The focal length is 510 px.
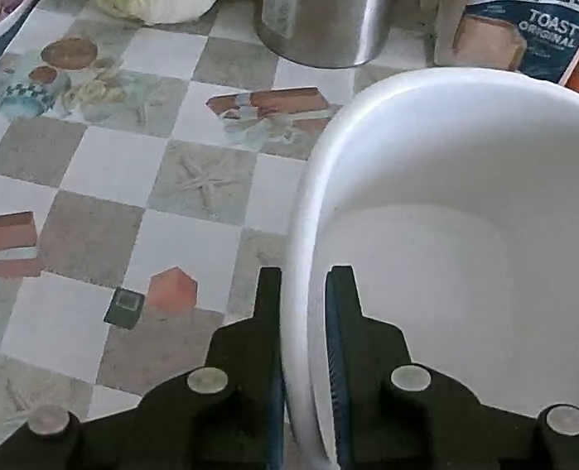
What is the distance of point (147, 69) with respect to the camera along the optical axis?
0.39m

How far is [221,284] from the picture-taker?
12.28 inches

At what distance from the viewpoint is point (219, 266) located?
1.043 ft

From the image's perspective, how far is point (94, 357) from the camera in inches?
11.01

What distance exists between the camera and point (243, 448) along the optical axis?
0.07 meters

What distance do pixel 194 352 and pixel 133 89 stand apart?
0.707ft

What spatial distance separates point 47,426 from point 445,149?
11.9 cm

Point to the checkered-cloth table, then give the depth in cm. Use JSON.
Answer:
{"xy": [103, 162], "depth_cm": 34.5}

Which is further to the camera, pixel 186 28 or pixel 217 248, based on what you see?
pixel 186 28

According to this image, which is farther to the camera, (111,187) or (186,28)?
(186,28)

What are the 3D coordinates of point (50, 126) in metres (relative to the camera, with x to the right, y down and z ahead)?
(-0.184, -0.078, 0.353)

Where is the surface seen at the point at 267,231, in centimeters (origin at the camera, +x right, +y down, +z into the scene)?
(-1.5, -0.2, 33.3)

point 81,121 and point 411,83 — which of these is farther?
point 81,121

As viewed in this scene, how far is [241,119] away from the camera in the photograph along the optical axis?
0.38 m

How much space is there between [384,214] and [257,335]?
7.5 cm

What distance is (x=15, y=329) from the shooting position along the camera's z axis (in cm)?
27.9

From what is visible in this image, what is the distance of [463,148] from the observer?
5.37 inches

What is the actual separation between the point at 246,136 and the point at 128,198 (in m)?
0.10
